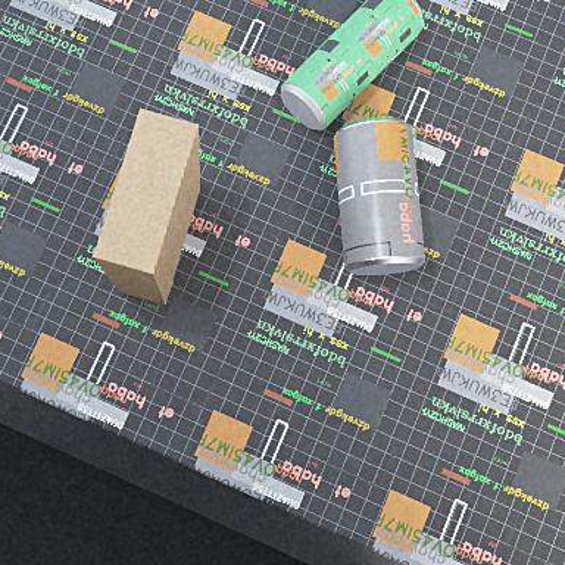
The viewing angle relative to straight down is 10°.
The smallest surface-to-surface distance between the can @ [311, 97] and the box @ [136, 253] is 0.105 meters.
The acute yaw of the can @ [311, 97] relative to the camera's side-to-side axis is 47°.
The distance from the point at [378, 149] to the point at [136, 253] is 0.236 meters.
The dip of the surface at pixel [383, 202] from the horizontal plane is 7°.
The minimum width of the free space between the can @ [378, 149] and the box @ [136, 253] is 0.116 meters.
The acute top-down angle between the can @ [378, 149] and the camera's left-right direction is 86°.
